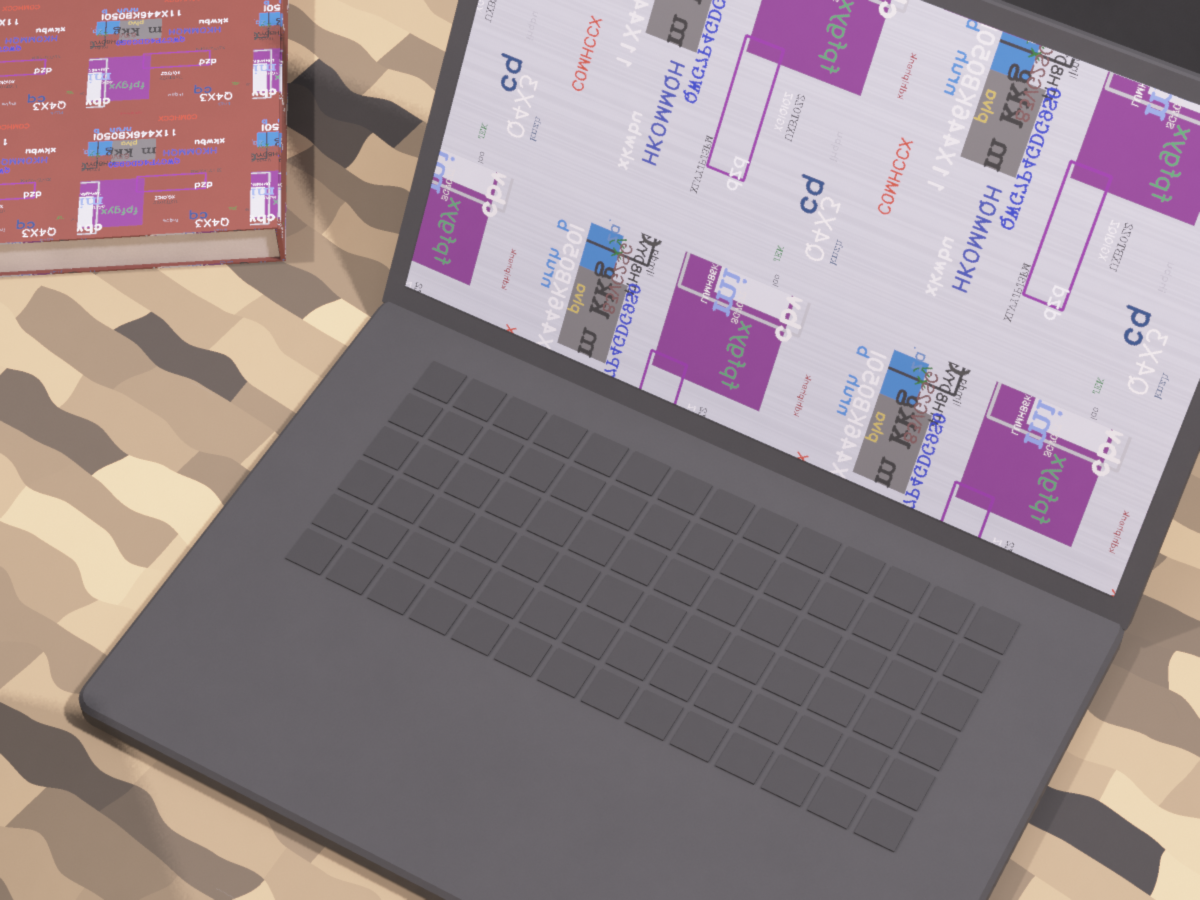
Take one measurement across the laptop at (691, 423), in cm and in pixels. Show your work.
Real span ~ 33.7 cm
Edge pixels: (390, 267), (1120, 645)
Apparent span = sqrt((1120 - 390)**2 + (645 - 267)**2) = 822 px
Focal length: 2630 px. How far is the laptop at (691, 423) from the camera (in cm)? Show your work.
Depth = focal length * real span / apparent span = 2630 * 33.7 / 822 = 107.8 cm
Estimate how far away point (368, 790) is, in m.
0.968
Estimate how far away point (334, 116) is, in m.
1.182
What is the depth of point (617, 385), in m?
1.069
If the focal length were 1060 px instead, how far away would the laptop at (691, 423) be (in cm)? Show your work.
Depth = focal length * real span / apparent span = 1060 * 33.7 / 822 = 43.5 cm
